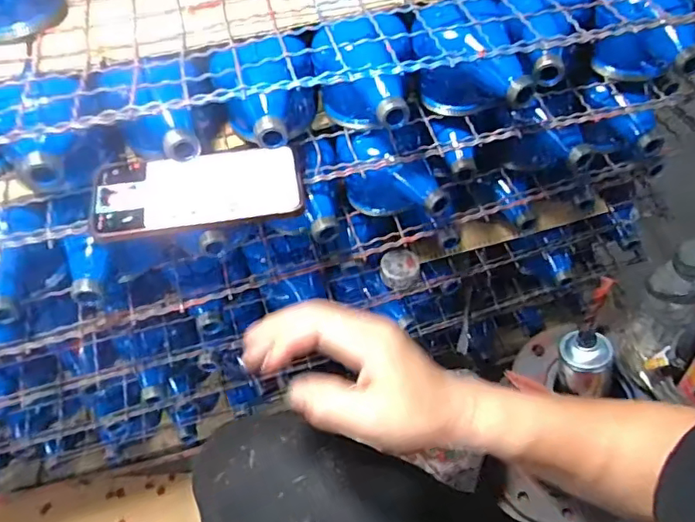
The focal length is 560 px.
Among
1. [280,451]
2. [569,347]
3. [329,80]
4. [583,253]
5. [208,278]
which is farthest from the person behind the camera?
[583,253]

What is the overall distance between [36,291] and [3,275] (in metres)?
0.062

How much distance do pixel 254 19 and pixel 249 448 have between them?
345mm

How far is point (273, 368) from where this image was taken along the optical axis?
0.351 metres

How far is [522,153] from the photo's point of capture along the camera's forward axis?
0.596m

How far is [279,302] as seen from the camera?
65.4cm

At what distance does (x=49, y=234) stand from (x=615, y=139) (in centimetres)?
53.2

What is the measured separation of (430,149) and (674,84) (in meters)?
0.289

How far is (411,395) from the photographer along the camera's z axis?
34.9 cm

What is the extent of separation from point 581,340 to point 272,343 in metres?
0.464

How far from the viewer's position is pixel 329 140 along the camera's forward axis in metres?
0.540

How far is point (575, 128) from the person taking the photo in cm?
51.6

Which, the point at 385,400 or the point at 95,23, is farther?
the point at 95,23

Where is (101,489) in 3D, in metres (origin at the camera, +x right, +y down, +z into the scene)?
(-0.388, 0.365, 0.930)

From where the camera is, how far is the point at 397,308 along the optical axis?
66.0cm

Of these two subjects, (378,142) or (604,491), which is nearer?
(604,491)

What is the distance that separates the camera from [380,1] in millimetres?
459

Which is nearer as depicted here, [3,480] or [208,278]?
[208,278]

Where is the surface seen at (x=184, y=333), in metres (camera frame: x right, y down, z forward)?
(-0.179, 0.081, 0.645)

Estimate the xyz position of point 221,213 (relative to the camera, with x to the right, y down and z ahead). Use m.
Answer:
(-0.097, -0.037, 0.455)

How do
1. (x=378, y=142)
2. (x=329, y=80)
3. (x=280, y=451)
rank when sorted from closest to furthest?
(x=329, y=80) → (x=280, y=451) → (x=378, y=142)

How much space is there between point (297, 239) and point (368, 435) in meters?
0.263

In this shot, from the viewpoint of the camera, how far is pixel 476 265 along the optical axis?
65.7 cm
